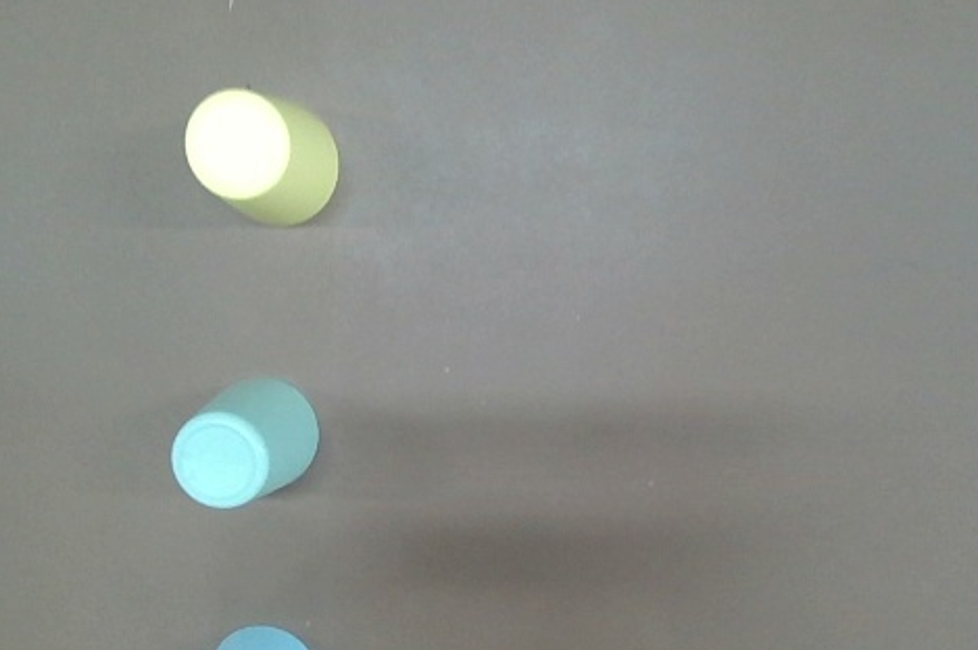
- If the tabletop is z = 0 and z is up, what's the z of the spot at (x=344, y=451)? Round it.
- Around 0.00 meters.
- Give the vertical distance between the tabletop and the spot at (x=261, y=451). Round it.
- Around 0.08 meters.
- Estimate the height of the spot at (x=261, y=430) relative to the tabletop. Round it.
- Around 0.08 meters.
